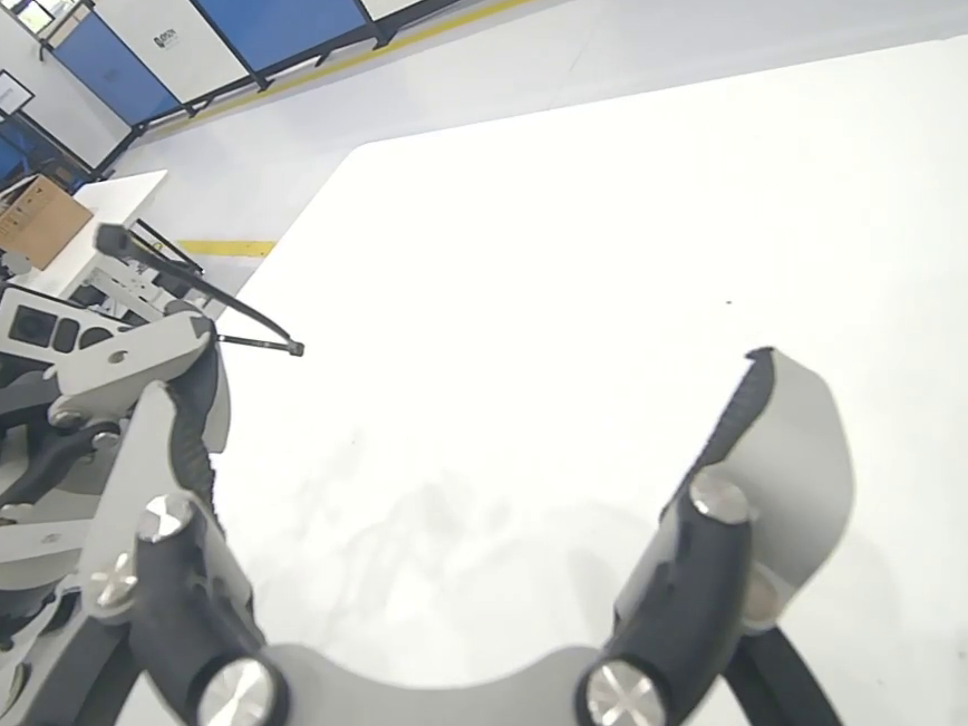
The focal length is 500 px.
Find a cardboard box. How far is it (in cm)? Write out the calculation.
Position in the image: (32, 216)
Edge pixels: (3, 249), (56, 184)
Span in pixels = √((56 - 3)² + (249 - 184)²) = 84 px
Real span ≈ 22.3 cm
Distance from the camera = focal length × real span / span in pixels = 500 × 22.3 / 84 = 132.7 cm
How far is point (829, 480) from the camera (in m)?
0.084
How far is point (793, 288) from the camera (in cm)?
28.3
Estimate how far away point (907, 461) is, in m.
0.219
